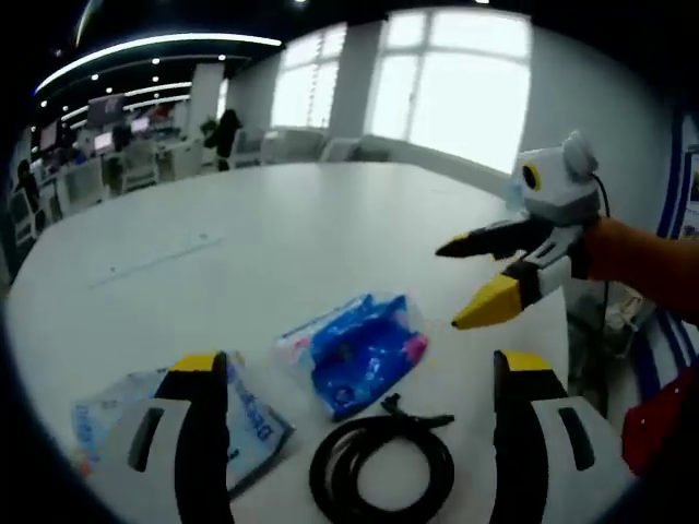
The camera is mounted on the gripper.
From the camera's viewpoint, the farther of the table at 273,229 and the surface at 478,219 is the surface at 478,219.
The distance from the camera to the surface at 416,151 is 221.8 centimetres.
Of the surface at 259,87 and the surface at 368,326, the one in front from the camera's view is the surface at 368,326.
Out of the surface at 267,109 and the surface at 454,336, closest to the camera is the surface at 454,336.
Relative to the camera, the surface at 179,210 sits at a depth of 44.5 centimetres.
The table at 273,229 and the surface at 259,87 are 512.1 centimetres apart.
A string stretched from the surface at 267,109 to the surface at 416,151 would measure 330.3 centimetres.
